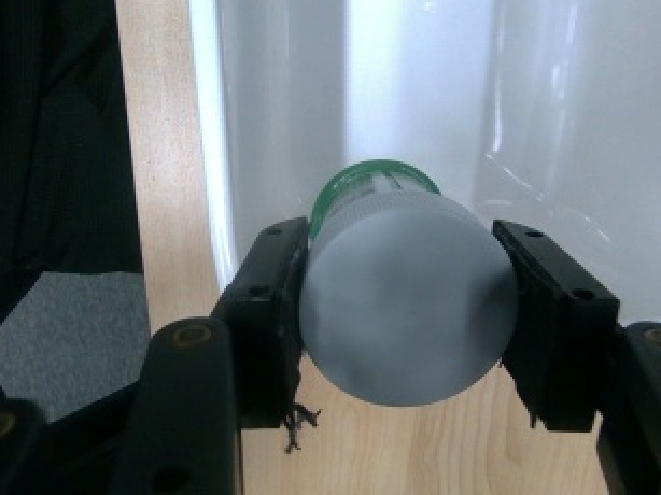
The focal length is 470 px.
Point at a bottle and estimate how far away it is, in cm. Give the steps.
Position in the image: (408, 300)
Edges: (306, 271), (515, 300)
Span in pixels = √((515 - 306)² + (300 - 271)²) = 211 px
Real span ≈ 3.7 cm
Depth = focal length × real span / span in pixels = 470 × 3.7 / 211 = 8.2 cm
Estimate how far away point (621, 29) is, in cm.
24.8
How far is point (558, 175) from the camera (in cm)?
27.3
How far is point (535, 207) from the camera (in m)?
0.279
